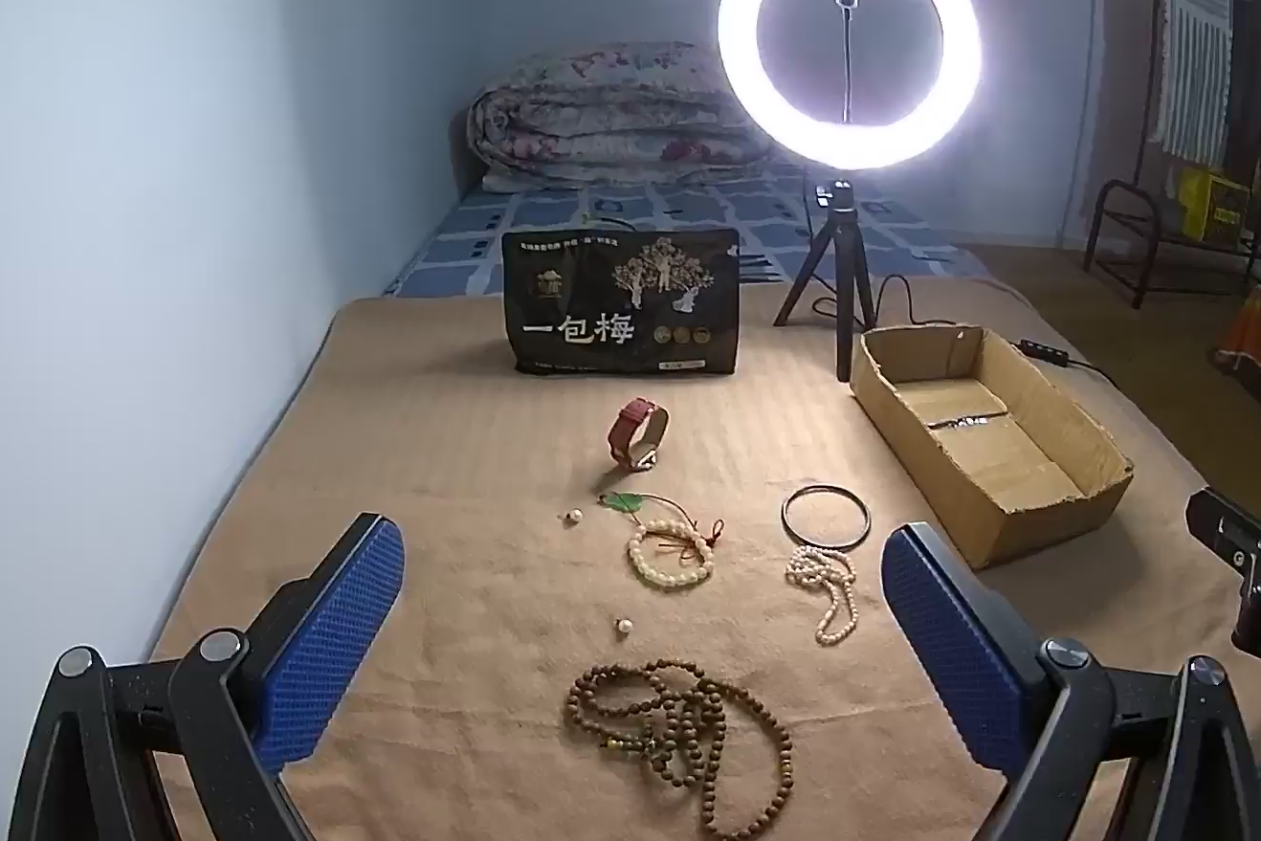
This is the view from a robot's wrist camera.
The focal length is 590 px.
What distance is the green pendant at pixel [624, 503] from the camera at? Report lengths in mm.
450 mm
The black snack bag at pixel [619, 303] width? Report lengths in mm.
149 mm
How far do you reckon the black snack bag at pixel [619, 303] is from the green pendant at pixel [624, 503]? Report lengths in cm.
21.7 cm
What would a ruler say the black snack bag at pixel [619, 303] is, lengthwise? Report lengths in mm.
239 mm
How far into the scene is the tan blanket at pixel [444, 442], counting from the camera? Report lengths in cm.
51.4 cm
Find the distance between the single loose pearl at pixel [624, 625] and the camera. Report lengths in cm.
34.7 cm
